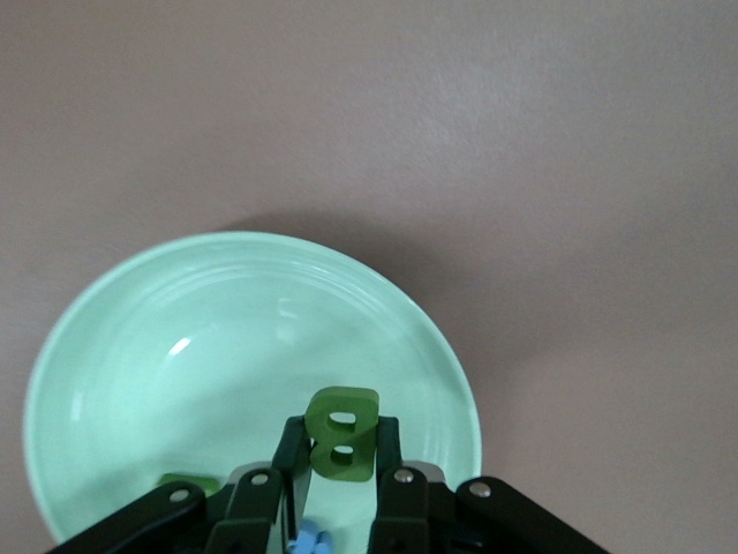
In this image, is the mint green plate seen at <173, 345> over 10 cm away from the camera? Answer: Yep.
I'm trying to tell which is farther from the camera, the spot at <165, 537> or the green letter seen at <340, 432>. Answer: green letter seen at <340, 432>
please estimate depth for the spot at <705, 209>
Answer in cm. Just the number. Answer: 19.5
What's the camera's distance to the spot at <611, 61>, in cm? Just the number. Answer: 18.5
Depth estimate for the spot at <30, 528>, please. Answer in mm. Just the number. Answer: 230
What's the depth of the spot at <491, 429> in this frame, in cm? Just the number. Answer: 21.6
